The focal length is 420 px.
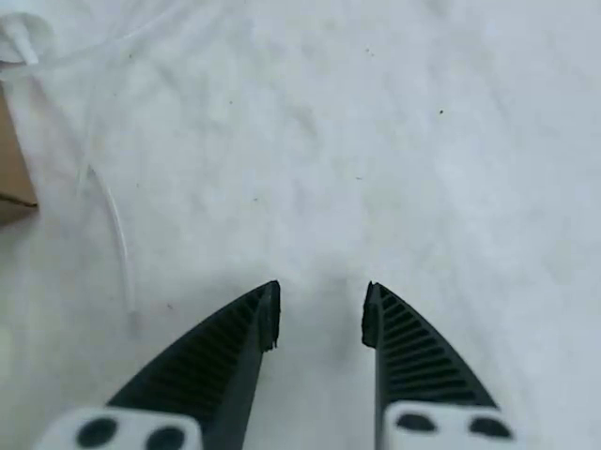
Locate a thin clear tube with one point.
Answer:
(122, 247)

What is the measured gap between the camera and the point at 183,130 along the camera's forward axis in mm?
195

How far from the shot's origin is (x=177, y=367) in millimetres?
96

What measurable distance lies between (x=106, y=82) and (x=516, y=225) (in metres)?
0.200

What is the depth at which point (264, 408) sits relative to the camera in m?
0.179

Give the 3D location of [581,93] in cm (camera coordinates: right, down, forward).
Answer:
(13.3, -6.4, 20.6)

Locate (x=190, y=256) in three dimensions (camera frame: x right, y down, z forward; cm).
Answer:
(-5.2, 1.4, 18.6)

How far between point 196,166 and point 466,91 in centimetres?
13.3

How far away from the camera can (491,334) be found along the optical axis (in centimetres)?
18.7

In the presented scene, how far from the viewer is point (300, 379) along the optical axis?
0.182 metres

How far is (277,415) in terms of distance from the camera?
0.180 metres

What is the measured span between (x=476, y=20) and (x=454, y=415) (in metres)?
0.199

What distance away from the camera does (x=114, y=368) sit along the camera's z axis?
0.577ft

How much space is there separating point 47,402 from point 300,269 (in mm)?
116

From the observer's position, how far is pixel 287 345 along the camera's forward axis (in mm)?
183
